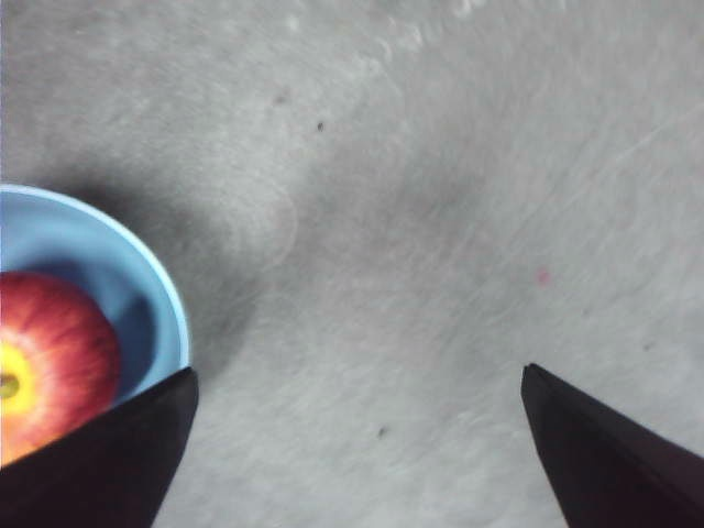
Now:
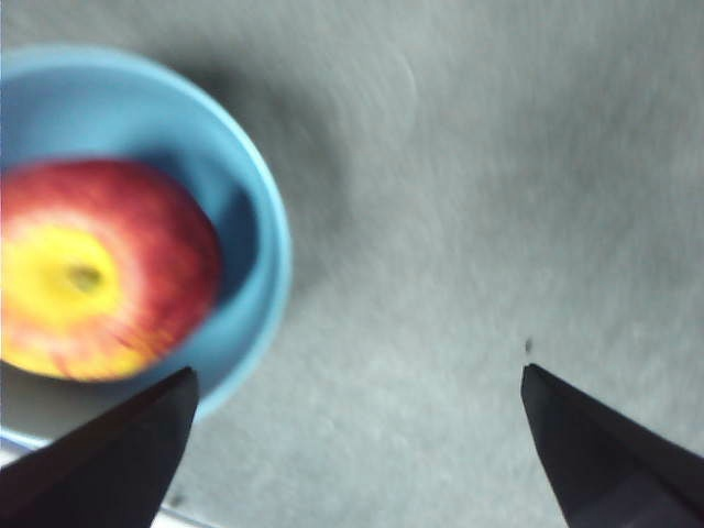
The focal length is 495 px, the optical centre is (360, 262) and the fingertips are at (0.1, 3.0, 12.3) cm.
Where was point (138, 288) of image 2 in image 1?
[49, 391]
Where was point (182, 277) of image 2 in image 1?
[90, 380]
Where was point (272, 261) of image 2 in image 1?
[170, 356]
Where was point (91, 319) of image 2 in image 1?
[6, 423]
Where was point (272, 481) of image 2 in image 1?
out of view
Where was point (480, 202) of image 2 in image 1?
[345, 312]
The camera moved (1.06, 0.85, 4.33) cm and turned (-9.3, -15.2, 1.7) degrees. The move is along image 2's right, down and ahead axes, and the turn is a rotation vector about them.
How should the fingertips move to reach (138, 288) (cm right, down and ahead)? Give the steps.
In image 1: (49, 391)
Lens distortion: small
With the camera's turn undone = (49, 391) rotated by (9.3, 15.2, -1.7) degrees = (217, 304)
Disparity in x = 217 - 138 = 79 px
Pixels from centre = 217 - 360 = -143 px
Depth = (focal length * move right - pixels from centre * move ahead) / disparity = (495 * 1.06 - (-143) * 4.33) / 79 = (524.7 - (-619.19)) / 79 = 1143.89 / 79 = 14.5 cm
Right of the camera = (x - centre x) * depth / focal length = (138 - 360) * 14.5 / 495 = -6.5 cm
Down from the camera = (y - centre y) * depth / focal length = (288 - 262) * 14.5 / 495 = 0.8 cm
Offset = (right, down, depth) - fingertips = (-6.5, 0.8, 14.5) - (0.1, 3.0, 12.3) = (-6.6, -2.2, 2.2) cm
Would the fingertips close on that exact spot? no
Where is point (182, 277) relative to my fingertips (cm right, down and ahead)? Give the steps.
In image 1: (90, 380)
Lens distortion: small
With the camera's turn undone = (90, 380) rotated by (9.3, 15.2, -1.7) degrees = (248, 295)
Disparity in x = 248 - 182 = 66 px
Pixels from centre = 248 - 360 = -112 px
Depth = (focal length * move right - pixels from centre * move ahead) / disparity = (495 * 1.06 - (-112) * 4.33) / 66 = (524.7 - (-484.96)) / 66 = 1009.66 / 66 = 15.3 cm
Right of the camera = (x - centre x) * depth / focal length = (182 - 360) * 15.3 / 495 = -5.5 cm
Down from the camera = (y - centre y) * depth / focal length = (277 - 262) * 15.3 / 495 = 0.5 cm
Offset = (right, down, depth) - fingertips = (-5.5, 0.5, 15.3) - (0.1, 3.0, 12.3) = (-5.6, -2.5, 3.0) cm
Would the fingertips close on that exact spot? no
